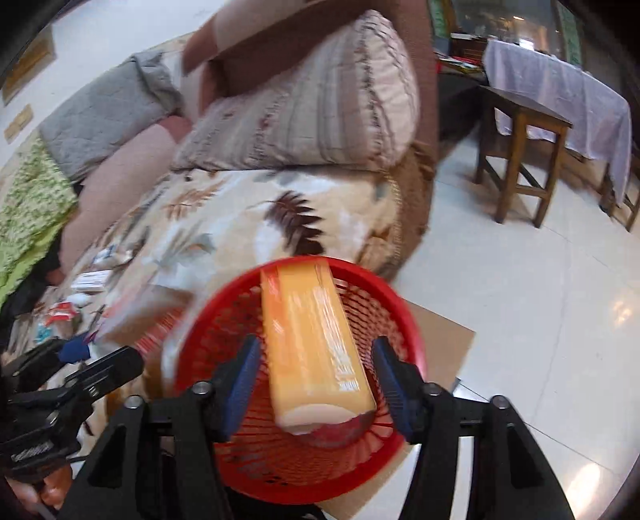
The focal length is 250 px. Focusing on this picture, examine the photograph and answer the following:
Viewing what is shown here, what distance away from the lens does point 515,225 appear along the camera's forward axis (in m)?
0.72

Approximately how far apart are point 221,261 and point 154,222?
0.29m

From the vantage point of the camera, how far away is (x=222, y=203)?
38.5 cm

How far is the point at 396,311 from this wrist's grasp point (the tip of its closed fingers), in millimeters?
78

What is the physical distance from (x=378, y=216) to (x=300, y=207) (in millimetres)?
115

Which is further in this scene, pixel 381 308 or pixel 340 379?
pixel 381 308

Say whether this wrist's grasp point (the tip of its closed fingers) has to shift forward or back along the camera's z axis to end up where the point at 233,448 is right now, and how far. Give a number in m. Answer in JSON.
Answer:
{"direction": "forward", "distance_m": 0.038}

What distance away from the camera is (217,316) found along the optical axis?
0.23 m

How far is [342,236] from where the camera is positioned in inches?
12.22

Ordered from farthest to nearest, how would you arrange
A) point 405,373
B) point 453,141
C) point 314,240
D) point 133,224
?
point 453,141 > point 133,224 > point 314,240 > point 405,373

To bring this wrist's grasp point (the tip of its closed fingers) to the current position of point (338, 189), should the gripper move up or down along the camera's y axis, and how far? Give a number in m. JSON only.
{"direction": "up", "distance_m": 0.161}

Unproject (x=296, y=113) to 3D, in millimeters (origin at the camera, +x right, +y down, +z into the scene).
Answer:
(-33, -280, 353)

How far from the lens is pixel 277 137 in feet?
1.27

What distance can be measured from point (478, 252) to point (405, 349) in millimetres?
730

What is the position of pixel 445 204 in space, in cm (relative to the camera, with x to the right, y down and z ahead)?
(53.1, -29.5, 87.3)

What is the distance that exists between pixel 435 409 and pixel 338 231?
264 millimetres

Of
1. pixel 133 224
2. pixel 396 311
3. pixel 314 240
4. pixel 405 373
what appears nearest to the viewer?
pixel 405 373

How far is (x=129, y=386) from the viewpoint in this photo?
208 millimetres

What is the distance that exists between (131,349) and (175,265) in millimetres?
235

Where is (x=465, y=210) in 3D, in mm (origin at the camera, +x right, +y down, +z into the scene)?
(600, -265, 827)

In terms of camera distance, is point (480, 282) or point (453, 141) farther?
point (453, 141)

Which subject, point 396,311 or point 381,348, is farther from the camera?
point 396,311

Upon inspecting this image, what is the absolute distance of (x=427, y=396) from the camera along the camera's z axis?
2.89 inches

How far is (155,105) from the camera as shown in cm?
62.9

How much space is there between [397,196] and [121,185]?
841 millimetres

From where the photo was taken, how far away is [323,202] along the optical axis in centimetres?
32.2

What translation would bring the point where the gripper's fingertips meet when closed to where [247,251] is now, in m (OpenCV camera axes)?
(-0.084, -0.067, 0.162)
